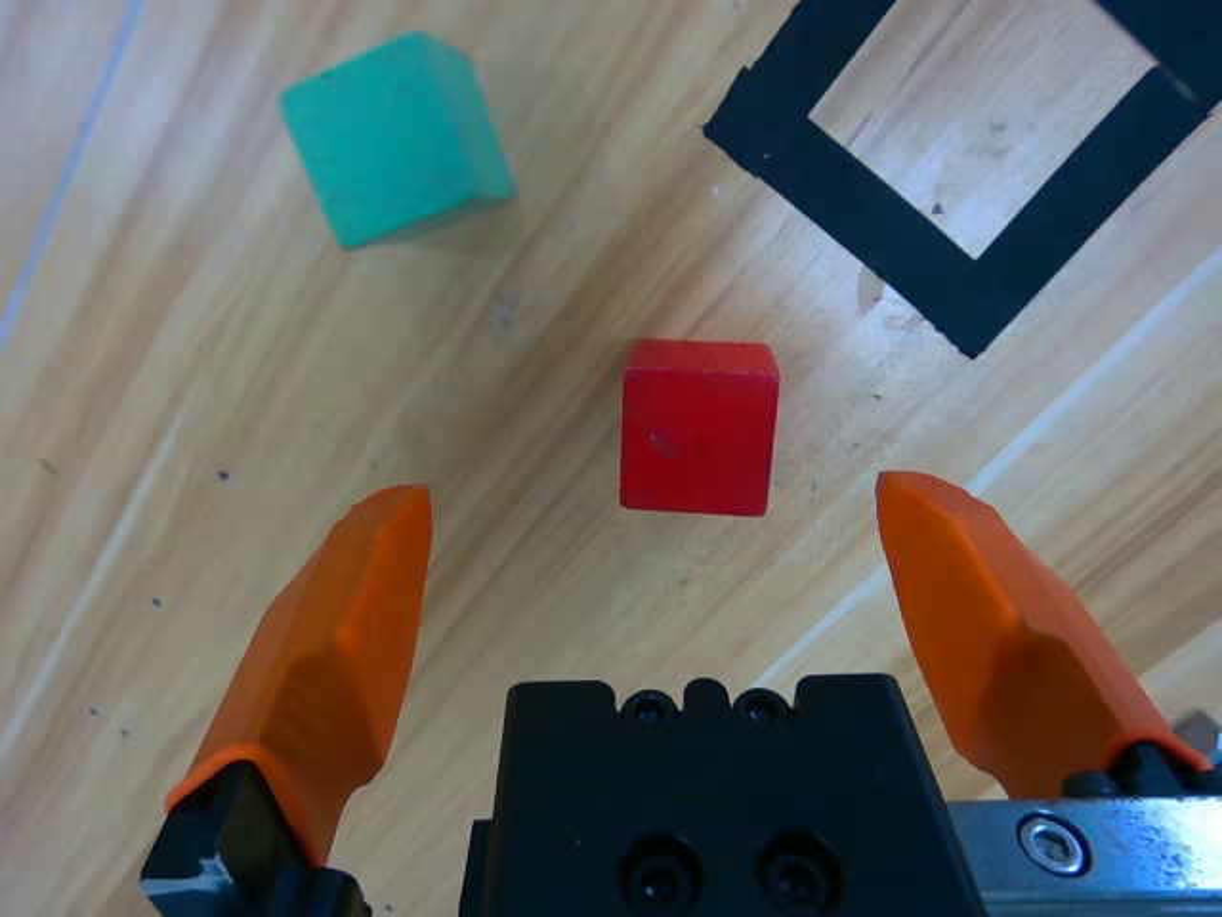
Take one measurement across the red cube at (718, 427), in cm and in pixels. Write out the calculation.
Physical span ≈ 3.9 cm
Endpoints: (623, 421), (774, 431)
Apparent span = √((774 − 623)² + (431 − 421)²) = 151 px
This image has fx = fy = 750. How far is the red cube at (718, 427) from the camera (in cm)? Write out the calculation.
Depth = focal length × physical span / apparent span = 750 × 3.9 / 151 = 19.4 cm
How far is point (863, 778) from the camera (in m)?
0.070
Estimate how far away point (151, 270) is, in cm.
24.5
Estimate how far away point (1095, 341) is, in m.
0.214
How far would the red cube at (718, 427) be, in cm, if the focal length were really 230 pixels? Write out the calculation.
Depth = focal length × physical span / apparent span = 230 × 3.9 / 151 = 5.9 cm
